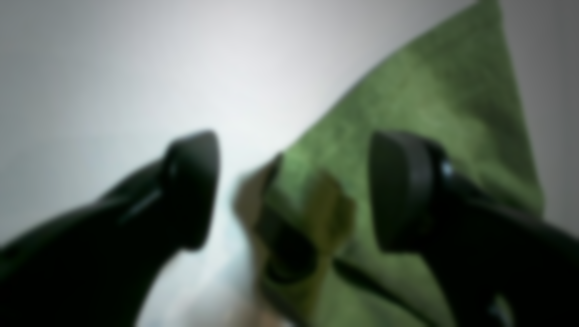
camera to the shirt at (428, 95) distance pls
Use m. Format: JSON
{"answer_m": 0.174}
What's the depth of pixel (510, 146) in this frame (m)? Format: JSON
{"answer_m": 0.187}
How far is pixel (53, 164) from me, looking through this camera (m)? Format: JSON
{"answer_m": 0.112}
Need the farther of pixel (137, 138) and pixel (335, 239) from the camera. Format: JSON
{"answer": "pixel (335, 239)"}
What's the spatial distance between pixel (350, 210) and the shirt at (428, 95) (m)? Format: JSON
{"answer_m": 0.088}
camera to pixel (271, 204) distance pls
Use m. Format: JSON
{"answer_m": 0.140}
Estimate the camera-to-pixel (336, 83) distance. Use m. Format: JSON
{"answer_m": 0.156}
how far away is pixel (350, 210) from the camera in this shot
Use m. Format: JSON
{"answer_m": 0.152}
